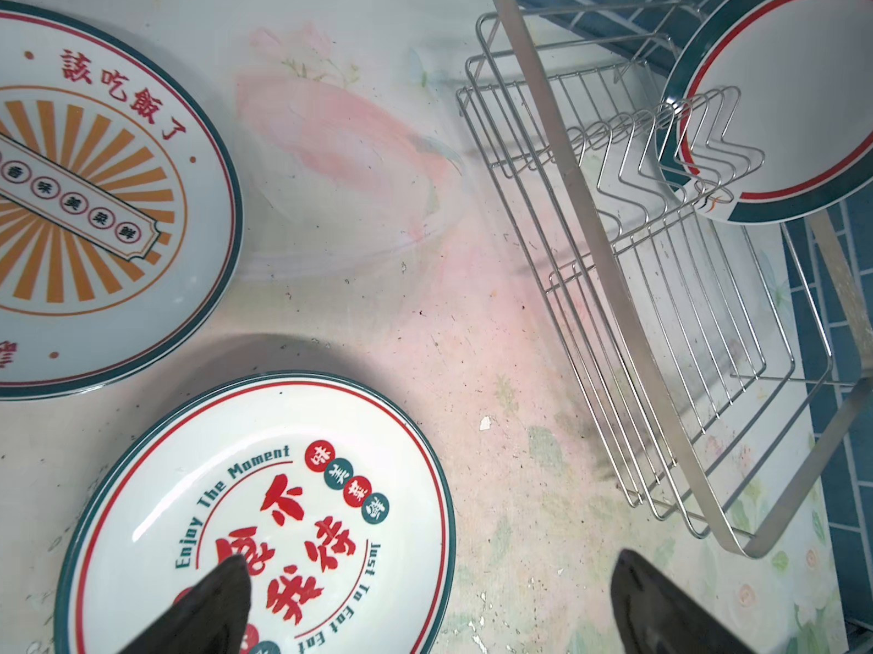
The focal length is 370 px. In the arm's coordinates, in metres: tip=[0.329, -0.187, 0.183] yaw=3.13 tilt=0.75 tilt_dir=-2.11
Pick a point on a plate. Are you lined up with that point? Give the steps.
Plate: at (286, 471)
Spot straight below the gripper: (319, 482)
Gap right in the image ≈ -0.020 m
Gap up in the image ≈ 0.007 m
Image right, in the arm's axes = (cos(yaw), sin(yaw)) = (cos(3.13), sin(3.13)) = (-1.000, 0.012)
Image up, in the arm's axes = (-sin(yaw), cos(yaw)) = (-0.012, -1.000)
Move = gap right × image right + gap up × image up = -0.020 × (-1.000, 0.012) + 0.007 × (-0.012, -1.000) = (0.020, -0.007) m
Goal = tip + move = (0.329, -0.187) + (0.020, -0.007) = (0.349, -0.194) m
Distance to move = √(0.020² + (-0.007)²) = 0.021 m
Lined up (within 0.02 m)? 0.021 ≥ 0.02, so no
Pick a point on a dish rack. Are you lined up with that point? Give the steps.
Dish rack: at (660, 291)
Spot straight below the gripper: (319, 482)
Gap right in the image ≈ 0.371 m
Gap up in the image ≈ 0.170 m
Image right, in the arm's axes = (cos(yaw), sin(yaw)) = (cos(3.13), sin(3.13)) = (-1.000, 0.012)
Image up, in the arm's axes = (-sin(yaw), cos(yaw)) = (-0.012, -1.000)
Move = gap right × image right + gap up × image up = 0.371 × (-1.000, 0.012) + 0.170 × (-0.012, -1.000) = (-0.373, -0.166) m
Goal = tip + move = (0.329, -0.187) + (-0.373, -0.166) = (-0.044, -0.353) m
Distance to move = √((-0.373)² + (-0.166)²) = 0.408 m
Lined up (within 0.02 m)? 0.408 ≥ 0.02, so no
